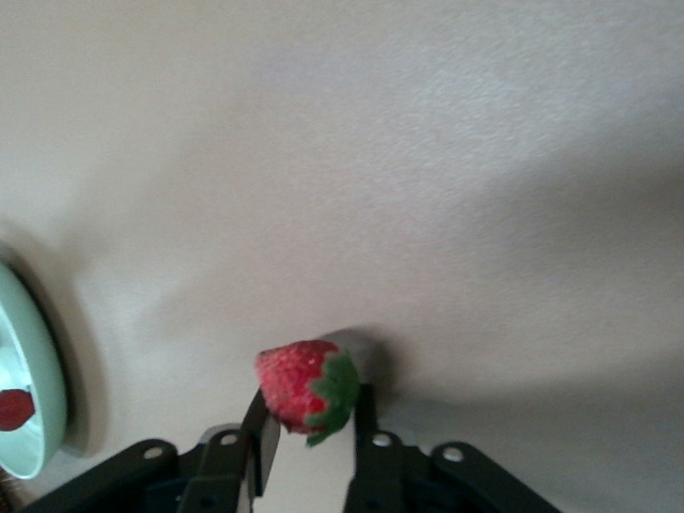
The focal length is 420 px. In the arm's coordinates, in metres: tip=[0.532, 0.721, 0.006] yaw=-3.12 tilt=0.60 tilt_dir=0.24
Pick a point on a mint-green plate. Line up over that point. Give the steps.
Mint-green plate: at (29, 362)
Spot straight below the gripper: (330, 397)
Error right in the image ≈ -0.220 m
Error up in the image ≈ -0.030 m, ignoring height (the point only appears above the landing spot because of the viewpoint)
Image right, in the arm's axes = (cos(yaw), sin(yaw)) = (cos(-3.12), sin(-3.12)) = (-1.000, -0.022)
Image up, in the arm's axes = (-sin(yaw), cos(yaw)) = (0.022, -1.000)
Move = error right × image right + error up × image up = -0.220 × (-1.000, -0.022) + (-0.030) × (0.022, -1.000) = (0.219, 0.035) m
Target = tip + move = (0.532, 0.721) + (0.219, 0.035) = (0.751, 0.756) m
Distance to move = √(0.219² + 0.035²) = 0.222 m
Lined up before the move (within 0.02 m)? 0.222 ≥ 0.02, so no
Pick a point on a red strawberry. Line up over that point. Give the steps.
Red strawberry: at (17, 408)
Spot straight below the gripper: (330, 397)
Error right in the image ≈ -0.276 m
Error up in the image ≈ -0.087 m
Image right, in the arm's axes = (cos(yaw), sin(yaw)) = (cos(-3.12), sin(-3.12)) = (-1.000, -0.022)
Image up, in the arm's axes = (-sin(yaw), cos(yaw)) = (0.022, -1.000)
Move = error right × image right + error up × image up = -0.276 × (-1.000, -0.022) + (-0.087) × (0.022, -1.000) = (0.274, 0.093) m
Target = tip + move = (0.532, 0.721) + (0.274, 0.093) = (0.806, 0.814) m
Distance to move = √(0.274² + 0.093²) = 0.289 m
Lined up before the move (within 0.02 m)? 0.289 ≥ 0.02, so no
